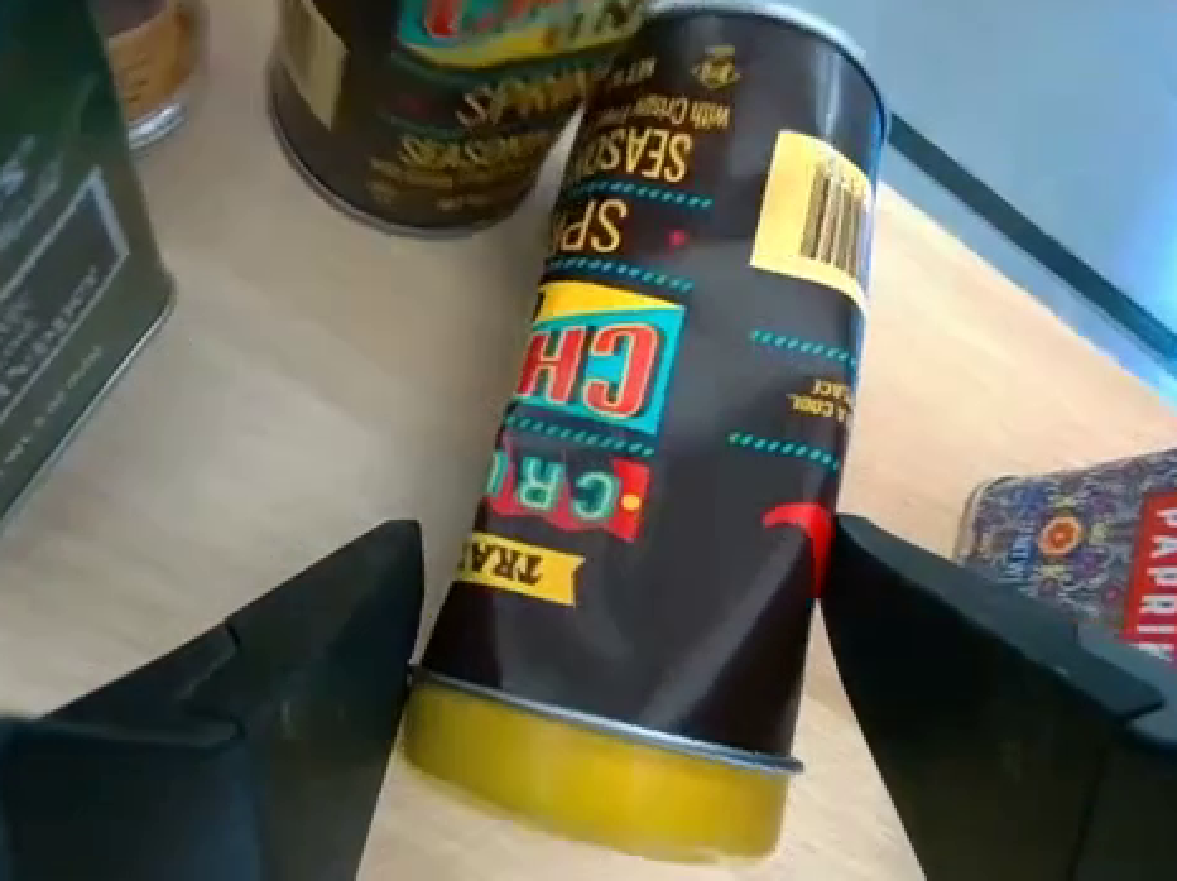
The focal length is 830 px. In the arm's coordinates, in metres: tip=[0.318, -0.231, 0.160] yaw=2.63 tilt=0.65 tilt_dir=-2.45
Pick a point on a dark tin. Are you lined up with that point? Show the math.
Dark tin: pixel (645, 551)
Where the gripper would land if it went straight down: (631, 566)
Offset right in the image: about -0.004 m
Offset up in the image: about 0.000 m
Image right, in the arm's axes = (cos(yaw), sin(yaw)) = (cos(2.63), sin(2.63)) = (-0.872, 0.490)
Image up, in the arm's axes = (-sin(yaw), cos(yaw)) = (-0.490, -0.872)
Move = offset right * image right + offset up * image up = -0.004 * (-0.872, 0.490) + 0.000 * (-0.490, -0.872) = (0.003, -0.002) m
Target = tip + move = (0.318, -0.231) + (0.003, -0.002) = (0.321, -0.233) m
Distance to move = sqrt(0.003^2 + (-0.002)^2) = 0.004 m
Lined up (within 0.02 m)? 0.004 < 0.02, so yes
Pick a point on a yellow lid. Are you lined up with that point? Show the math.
Yellow lid: pixel (622, 793)
Where the gripper would land if it went straight down: (631, 566)
Offset right in the image: about -0.008 m
Offset up in the image: about -0.025 m
Image right, in the arm's axes = (cos(yaw), sin(yaw)) = (cos(2.63), sin(2.63)) = (-0.872, 0.490)
Image up, in the arm's axes = (-sin(yaw), cos(yaw)) = (-0.490, -0.872)
Move = offset right * image right + offset up * image up = -0.008 * (-0.872, 0.490) + (-0.025) * (-0.490, -0.872) = (0.019, 0.018) m
Target = tip + move = (0.318, -0.231) + (0.019, 0.018) = (0.337, -0.213) m
Distance to move = sqrt(0.019^2 + 0.018^2) = 0.026 m
Lined up (within 0.02 m)? 0.026 >= 0.02, so no
